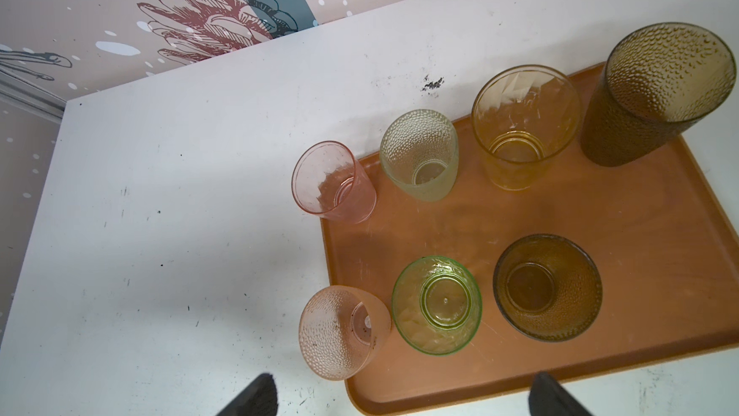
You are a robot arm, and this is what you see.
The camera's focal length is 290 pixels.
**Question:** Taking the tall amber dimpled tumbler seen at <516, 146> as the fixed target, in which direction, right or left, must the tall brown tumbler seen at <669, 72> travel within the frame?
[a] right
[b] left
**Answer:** b

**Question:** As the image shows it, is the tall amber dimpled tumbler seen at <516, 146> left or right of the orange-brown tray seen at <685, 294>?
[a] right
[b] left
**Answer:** b

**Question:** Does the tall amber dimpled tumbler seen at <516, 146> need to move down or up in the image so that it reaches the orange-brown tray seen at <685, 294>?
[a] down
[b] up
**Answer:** a

